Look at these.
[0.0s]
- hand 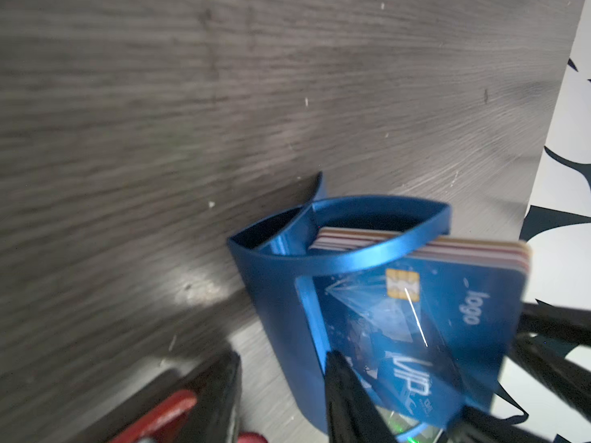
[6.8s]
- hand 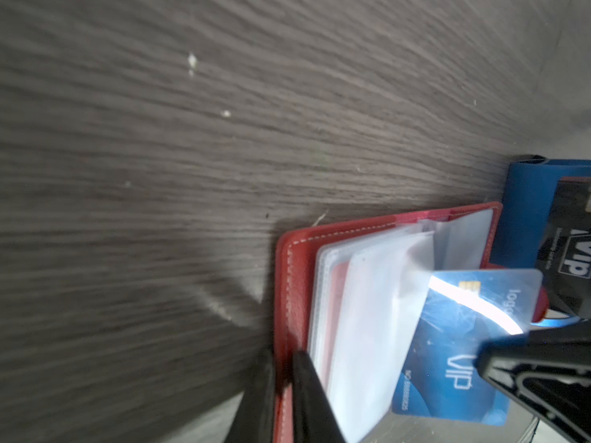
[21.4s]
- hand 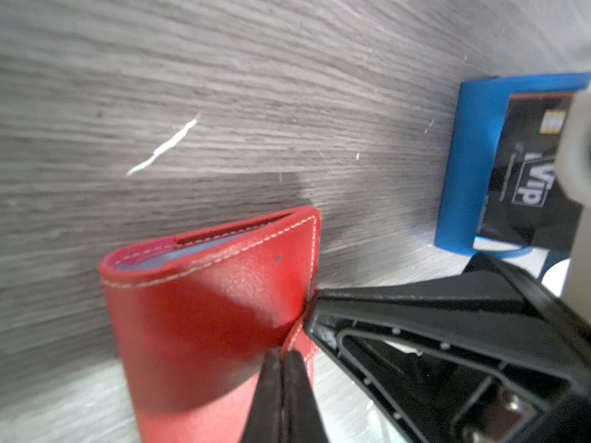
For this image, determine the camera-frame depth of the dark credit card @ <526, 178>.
16 cm.
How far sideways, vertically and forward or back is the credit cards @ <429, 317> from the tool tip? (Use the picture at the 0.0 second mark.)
Right by 5 cm, up by 3 cm and back by 0 cm.
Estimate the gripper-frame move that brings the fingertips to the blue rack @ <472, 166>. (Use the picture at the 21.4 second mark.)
Right by 12 cm, up by 4 cm and forward by 10 cm.
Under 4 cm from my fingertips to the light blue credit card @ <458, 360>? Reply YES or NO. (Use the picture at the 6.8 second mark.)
NO.
